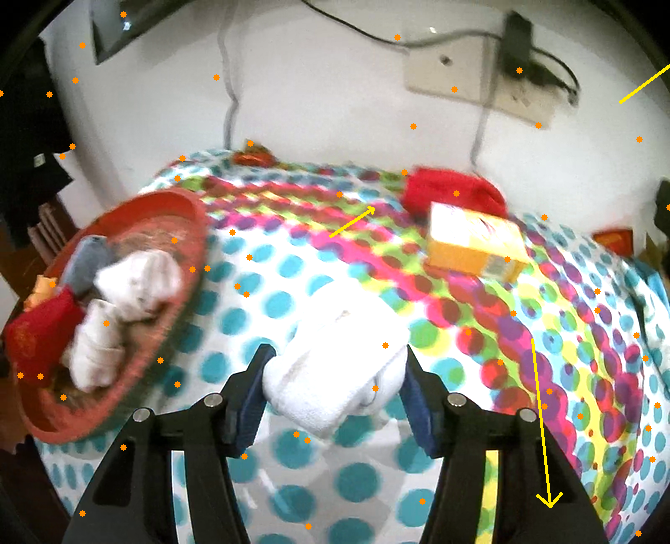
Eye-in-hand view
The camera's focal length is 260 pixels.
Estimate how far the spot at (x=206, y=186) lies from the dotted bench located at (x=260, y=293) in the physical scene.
221 millimetres
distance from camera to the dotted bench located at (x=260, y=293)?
192 millimetres
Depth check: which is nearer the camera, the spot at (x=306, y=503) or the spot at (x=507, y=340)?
The spot at (x=306, y=503)
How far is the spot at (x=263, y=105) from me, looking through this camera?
291 millimetres
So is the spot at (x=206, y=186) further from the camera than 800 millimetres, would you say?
No
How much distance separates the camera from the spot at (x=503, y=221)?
189 millimetres
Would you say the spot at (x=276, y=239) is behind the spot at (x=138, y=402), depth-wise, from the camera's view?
Yes
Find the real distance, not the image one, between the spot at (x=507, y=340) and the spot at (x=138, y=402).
262 millimetres
